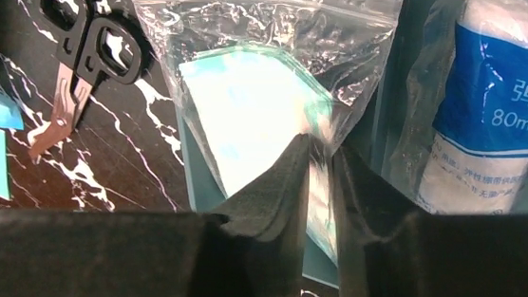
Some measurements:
How far ahead of the fingertips is the scissors, measured along the gripper's pointing direction? (Unit: cm) Format: JSON
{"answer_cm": 6.0}
How much left-right adjustment before the fingers are lined up with the scissors? (Unit: cm) Format: JSON Count right as positive.
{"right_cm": -11.5}
